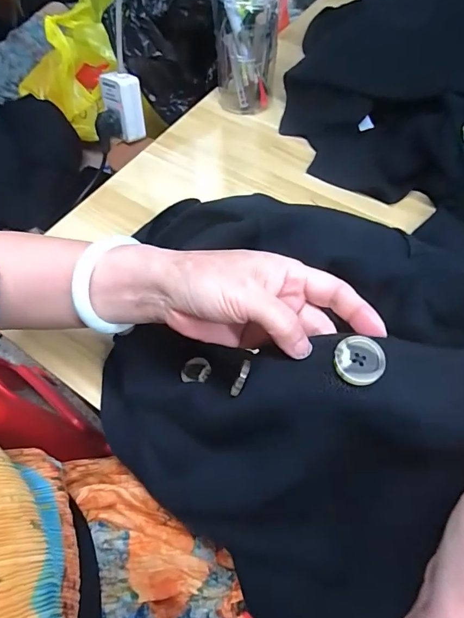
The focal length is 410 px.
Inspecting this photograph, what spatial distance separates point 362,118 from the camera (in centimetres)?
54.3

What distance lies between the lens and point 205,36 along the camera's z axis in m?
0.637

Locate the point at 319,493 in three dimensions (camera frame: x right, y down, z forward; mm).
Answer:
(58, 123, 269)

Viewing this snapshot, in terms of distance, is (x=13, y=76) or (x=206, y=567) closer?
(x=206, y=567)

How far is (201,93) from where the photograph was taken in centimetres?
65.4

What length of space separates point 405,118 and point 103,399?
1.602 ft

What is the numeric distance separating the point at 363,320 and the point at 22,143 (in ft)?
2.447

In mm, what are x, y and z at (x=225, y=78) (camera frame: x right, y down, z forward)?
(-11, -352, 622)

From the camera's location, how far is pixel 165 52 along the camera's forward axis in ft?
1.896

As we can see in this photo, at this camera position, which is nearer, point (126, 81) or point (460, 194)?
point (460, 194)

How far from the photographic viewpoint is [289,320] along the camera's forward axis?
9.02 inches

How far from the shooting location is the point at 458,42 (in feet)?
1.585

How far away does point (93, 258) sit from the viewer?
0.270 meters

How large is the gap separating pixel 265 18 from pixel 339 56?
0.356 ft

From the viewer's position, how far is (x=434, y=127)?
475 millimetres

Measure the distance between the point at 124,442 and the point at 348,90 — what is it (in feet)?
1.688

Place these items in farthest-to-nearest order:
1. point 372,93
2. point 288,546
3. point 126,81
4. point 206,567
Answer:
1. point 126,81
2. point 372,93
3. point 206,567
4. point 288,546

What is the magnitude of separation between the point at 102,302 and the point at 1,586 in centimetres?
16.5

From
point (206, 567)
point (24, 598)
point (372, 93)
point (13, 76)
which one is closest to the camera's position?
point (24, 598)

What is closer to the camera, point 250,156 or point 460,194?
point 460,194

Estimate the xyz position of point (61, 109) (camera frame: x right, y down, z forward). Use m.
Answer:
(-0.325, -0.378, 0.768)

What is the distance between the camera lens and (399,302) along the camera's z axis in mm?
329

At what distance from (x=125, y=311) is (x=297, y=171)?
14.54 inches
